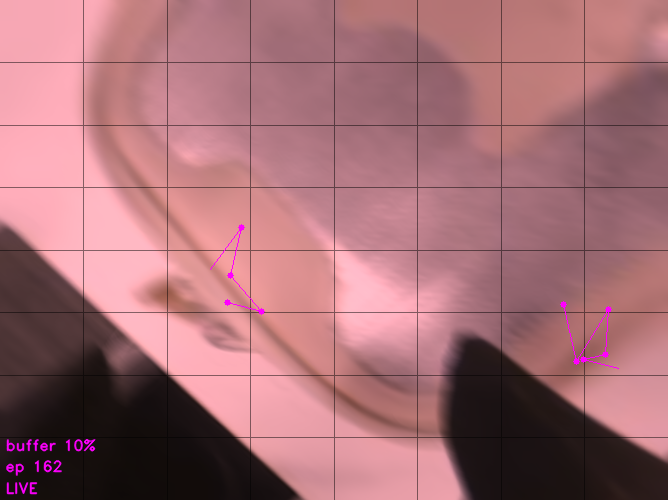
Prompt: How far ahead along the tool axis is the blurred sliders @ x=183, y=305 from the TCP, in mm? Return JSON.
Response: {"estimate_mm": 173}

